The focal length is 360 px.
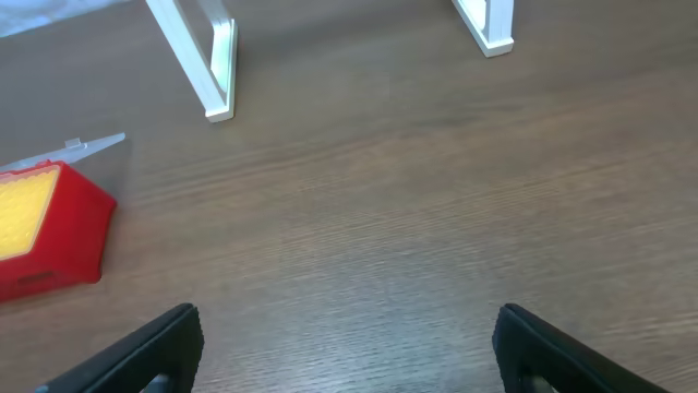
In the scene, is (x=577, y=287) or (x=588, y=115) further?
(x=588, y=115)

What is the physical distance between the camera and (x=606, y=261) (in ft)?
0.755

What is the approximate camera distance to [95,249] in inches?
11.73

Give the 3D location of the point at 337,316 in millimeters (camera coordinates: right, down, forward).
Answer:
(-6, 80, 244)

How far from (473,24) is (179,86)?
1.083ft

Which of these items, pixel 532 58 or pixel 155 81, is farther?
pixel 155 81

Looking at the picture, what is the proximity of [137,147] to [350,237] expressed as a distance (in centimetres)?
25.5

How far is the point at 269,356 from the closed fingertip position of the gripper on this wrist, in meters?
0.166

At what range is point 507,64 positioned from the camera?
0.336 meters

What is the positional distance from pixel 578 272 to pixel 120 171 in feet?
1.330

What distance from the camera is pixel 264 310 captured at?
0.255m

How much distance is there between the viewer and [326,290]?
255 mm

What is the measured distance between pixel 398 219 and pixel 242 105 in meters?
0.214

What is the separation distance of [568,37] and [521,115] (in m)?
0.112

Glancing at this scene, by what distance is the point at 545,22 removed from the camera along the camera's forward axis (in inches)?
14.04

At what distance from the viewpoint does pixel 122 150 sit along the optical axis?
0.374 metres

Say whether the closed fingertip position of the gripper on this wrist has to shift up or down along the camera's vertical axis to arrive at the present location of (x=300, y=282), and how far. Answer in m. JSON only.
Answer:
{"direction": "down", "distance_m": 0.030}

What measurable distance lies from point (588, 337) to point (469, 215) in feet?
0.337

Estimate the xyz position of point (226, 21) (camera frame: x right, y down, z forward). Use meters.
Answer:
(-0.146, -0.216, 0.431)

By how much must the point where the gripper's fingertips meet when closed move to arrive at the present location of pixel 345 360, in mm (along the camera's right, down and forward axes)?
(-1, 73, 129)

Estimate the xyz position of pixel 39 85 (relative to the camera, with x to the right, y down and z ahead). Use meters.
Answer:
(-0.407, -0.150, 0.470)

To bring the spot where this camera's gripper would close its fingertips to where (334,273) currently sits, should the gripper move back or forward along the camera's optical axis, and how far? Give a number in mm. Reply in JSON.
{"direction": "forward", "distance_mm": 161}

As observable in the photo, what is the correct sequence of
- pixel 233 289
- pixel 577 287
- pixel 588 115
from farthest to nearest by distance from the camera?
pixel 588 115 > pixel 233 289 > pixel 577 287

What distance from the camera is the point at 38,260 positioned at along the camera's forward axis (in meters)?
0.251

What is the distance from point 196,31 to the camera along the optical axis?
18.54 inches

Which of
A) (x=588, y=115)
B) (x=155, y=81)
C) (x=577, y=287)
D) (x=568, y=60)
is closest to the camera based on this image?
(x=577, y=287)

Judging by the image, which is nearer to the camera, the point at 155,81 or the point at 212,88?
the point at 212,88
